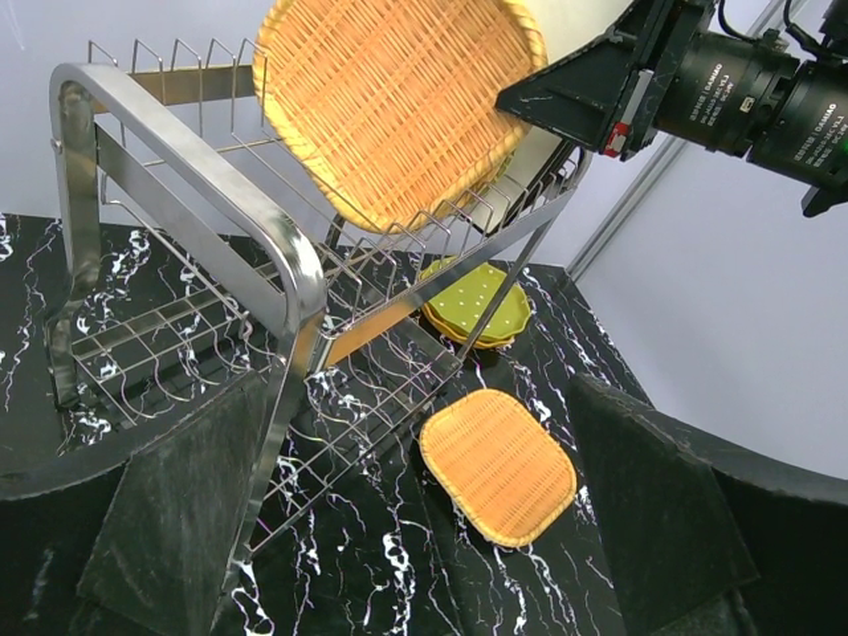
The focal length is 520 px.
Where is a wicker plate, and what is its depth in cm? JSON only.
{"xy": [378, 89], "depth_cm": 40.7}
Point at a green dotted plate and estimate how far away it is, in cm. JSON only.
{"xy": [460, 305], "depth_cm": 87.7}
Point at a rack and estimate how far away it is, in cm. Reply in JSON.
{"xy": [172, 146], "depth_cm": 23.4}
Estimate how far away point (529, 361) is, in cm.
89.0
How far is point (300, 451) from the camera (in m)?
0.616
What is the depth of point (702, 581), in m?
0.079
